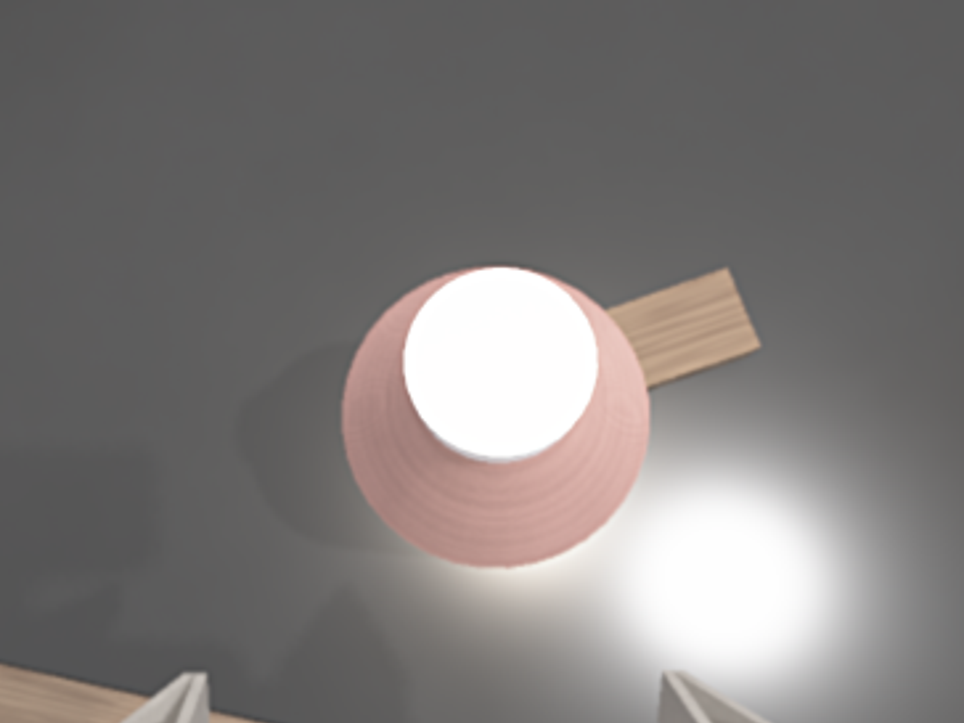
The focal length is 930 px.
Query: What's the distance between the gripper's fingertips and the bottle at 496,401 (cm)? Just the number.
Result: 4.6
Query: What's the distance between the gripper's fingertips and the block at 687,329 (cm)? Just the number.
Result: 22.3
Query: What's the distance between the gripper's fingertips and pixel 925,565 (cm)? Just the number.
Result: 25.8
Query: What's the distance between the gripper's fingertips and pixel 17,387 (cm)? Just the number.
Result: 27.8
